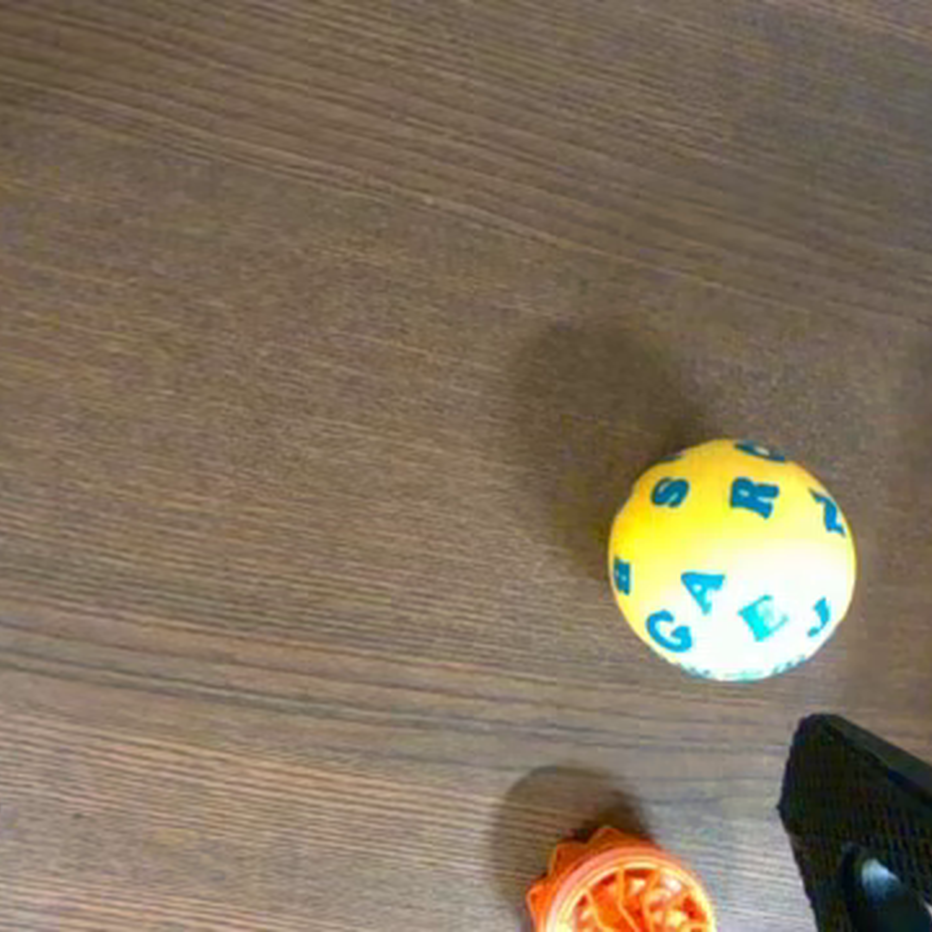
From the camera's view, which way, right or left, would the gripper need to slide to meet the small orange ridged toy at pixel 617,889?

right

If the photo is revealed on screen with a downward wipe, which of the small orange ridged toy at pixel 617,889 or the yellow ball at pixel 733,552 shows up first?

the yellow ball

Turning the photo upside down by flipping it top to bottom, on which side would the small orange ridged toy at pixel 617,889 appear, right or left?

right

